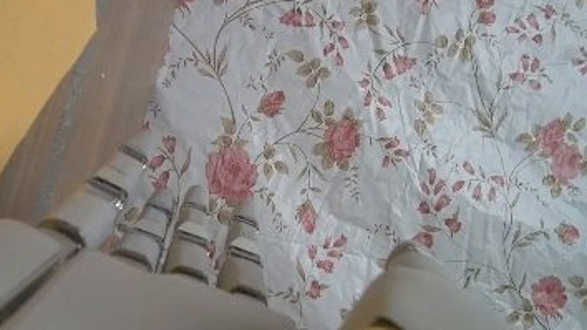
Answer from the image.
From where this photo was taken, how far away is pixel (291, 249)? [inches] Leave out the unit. 21.9
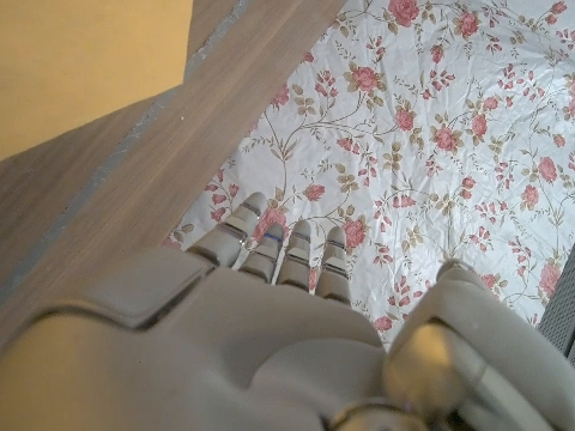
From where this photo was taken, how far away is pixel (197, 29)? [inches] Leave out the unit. 10.5
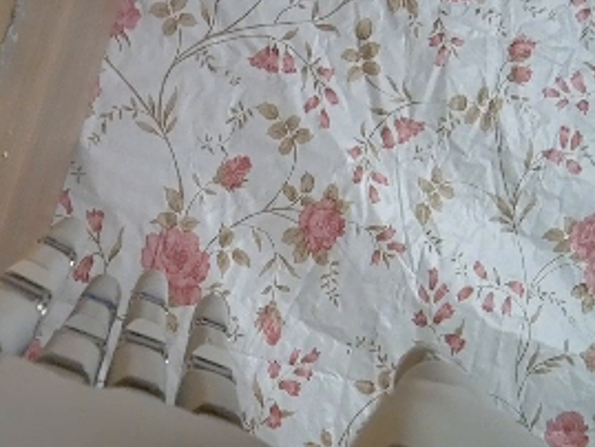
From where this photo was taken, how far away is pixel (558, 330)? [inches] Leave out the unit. 27.7
